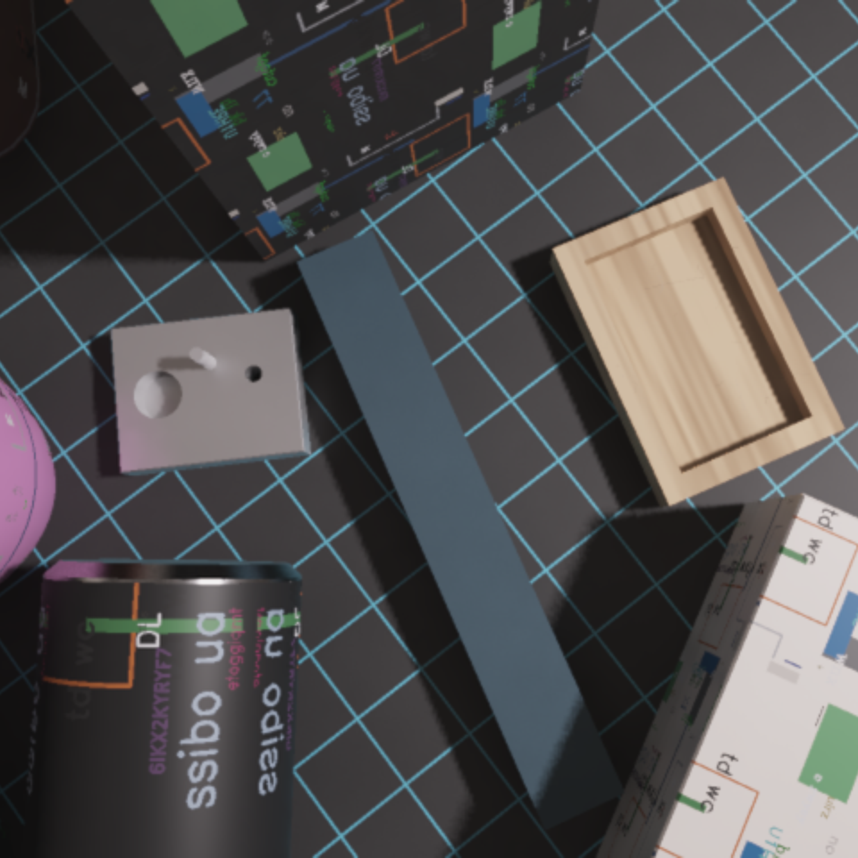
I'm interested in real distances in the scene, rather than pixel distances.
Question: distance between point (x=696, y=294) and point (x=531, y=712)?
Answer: 15 centimeters.

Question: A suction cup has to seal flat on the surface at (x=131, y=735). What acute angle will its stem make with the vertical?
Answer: 3 deg.

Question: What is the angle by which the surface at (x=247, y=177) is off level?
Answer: 90 deg.

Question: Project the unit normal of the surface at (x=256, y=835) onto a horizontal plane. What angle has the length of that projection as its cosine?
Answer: 30 deg.

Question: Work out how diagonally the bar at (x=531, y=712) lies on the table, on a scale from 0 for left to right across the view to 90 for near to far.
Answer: 66 deg.

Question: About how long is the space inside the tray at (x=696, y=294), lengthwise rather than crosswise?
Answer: 8 centimeters.

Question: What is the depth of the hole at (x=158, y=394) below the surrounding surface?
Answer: 1 centimeter.

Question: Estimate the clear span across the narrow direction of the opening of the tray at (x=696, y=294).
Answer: 5 centimeters.

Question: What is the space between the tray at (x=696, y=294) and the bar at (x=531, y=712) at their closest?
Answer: 5 centimeters.

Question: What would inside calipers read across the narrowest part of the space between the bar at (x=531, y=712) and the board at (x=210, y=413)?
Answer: 1 centimeter.

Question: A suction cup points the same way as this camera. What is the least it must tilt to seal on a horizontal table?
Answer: 8 deg.

